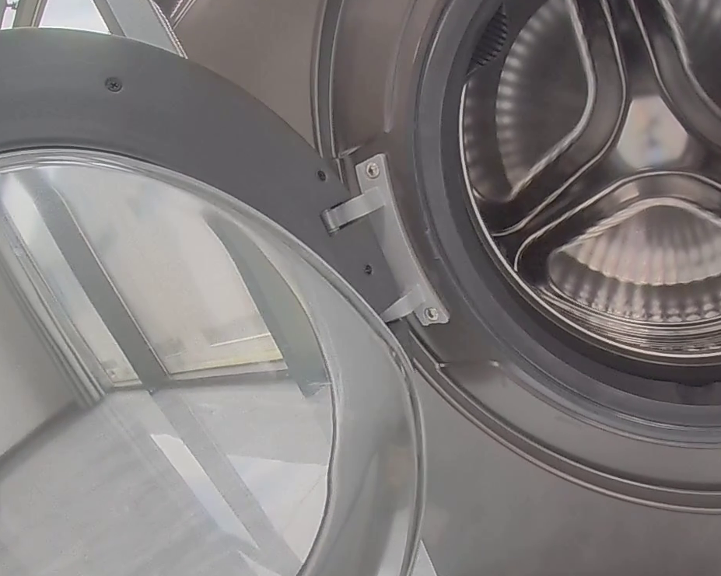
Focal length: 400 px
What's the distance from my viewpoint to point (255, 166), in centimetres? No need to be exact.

Approximately 22 cm.

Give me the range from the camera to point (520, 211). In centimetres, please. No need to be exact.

Roughly 52 cm.

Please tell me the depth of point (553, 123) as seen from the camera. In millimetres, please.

460 mm, roughly.

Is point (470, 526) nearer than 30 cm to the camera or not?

no

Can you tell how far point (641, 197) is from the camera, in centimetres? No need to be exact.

Maybe 43 cm.

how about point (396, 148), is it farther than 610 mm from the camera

no

